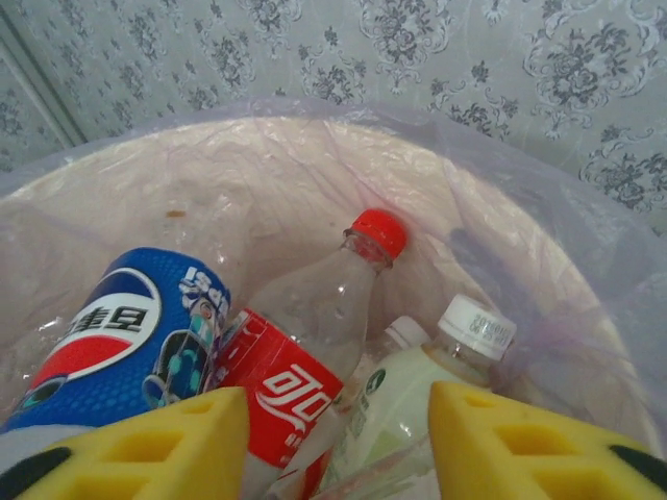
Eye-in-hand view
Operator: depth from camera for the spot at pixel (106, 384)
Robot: approximately 0.119 metres
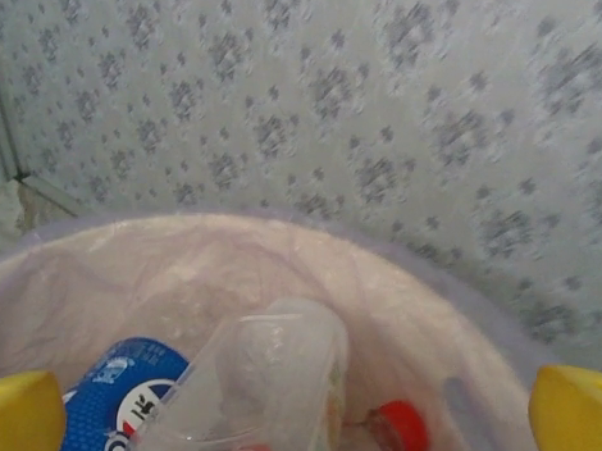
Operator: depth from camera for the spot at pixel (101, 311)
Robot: approximately 0.267 metres
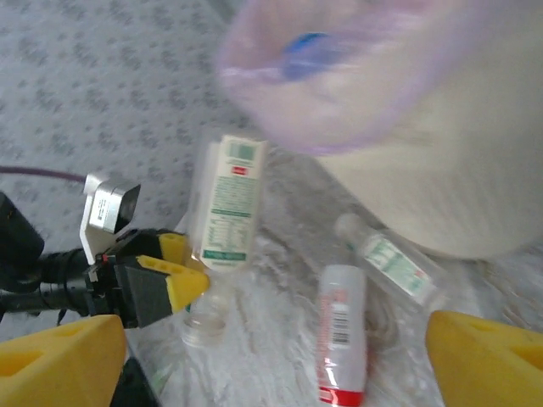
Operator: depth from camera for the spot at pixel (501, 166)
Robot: approximately 0.249 metres
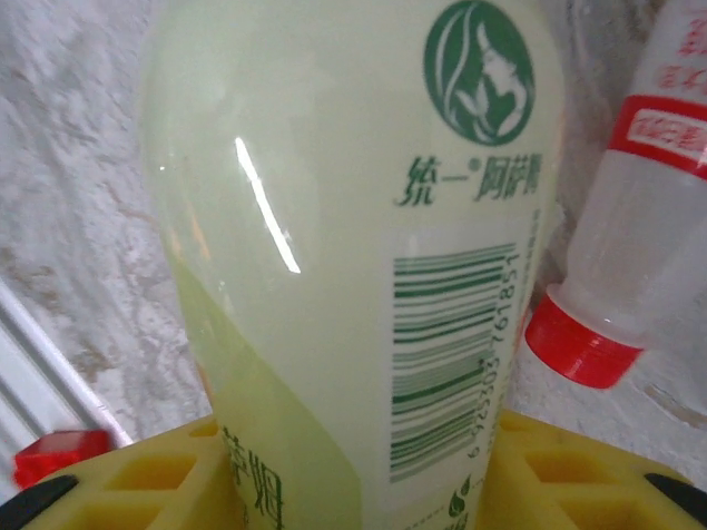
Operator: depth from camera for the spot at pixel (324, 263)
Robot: approximately 0.049 metres
